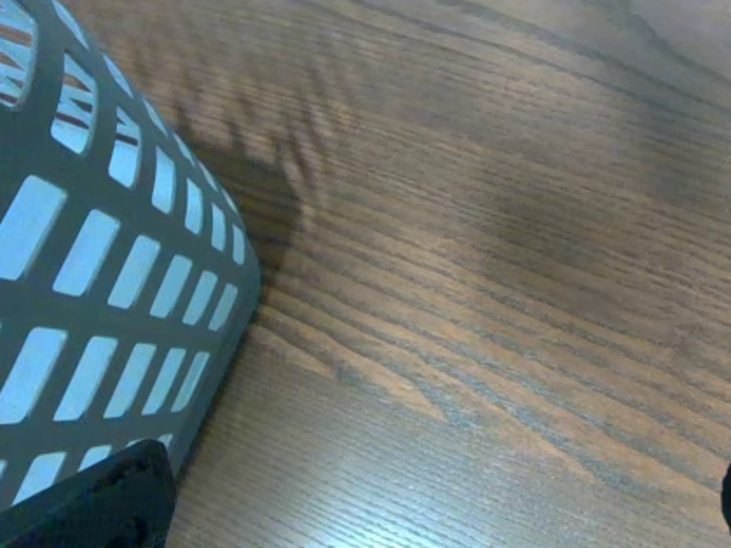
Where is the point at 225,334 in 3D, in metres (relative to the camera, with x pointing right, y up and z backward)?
(-0.064, -0.028, -0.276)

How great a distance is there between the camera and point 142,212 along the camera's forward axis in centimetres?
18.5

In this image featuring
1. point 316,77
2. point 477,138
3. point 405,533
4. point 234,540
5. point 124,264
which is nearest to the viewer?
point 124,264

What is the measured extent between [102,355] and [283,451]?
0.127 meters

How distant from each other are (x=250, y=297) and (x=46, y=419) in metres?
0.127

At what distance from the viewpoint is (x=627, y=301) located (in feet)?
0.868

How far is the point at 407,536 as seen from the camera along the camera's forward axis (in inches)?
10.44

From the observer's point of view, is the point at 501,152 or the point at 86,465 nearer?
the point at 86,465

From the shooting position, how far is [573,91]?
11.76 inches

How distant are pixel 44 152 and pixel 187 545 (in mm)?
219

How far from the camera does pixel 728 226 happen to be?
0.855 ft

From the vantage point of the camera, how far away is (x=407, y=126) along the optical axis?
31.8 cm

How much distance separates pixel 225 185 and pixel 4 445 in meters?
0.199

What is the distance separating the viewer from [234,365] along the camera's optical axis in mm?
308

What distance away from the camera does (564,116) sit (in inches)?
11.67

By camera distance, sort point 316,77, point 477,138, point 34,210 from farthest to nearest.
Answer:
point 316,77 > point 477,138 > point 34,210

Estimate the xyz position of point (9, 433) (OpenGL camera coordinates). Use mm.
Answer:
(-92, -42, -163)

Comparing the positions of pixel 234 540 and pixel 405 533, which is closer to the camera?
pixel 405 533

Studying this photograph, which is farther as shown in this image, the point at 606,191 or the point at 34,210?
the point at 606,191

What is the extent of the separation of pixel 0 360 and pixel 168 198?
0.071 metres

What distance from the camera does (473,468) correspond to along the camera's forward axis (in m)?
0.265

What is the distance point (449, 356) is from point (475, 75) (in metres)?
0.159

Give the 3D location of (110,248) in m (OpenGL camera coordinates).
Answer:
(-0.073, 0.007, -0.176)
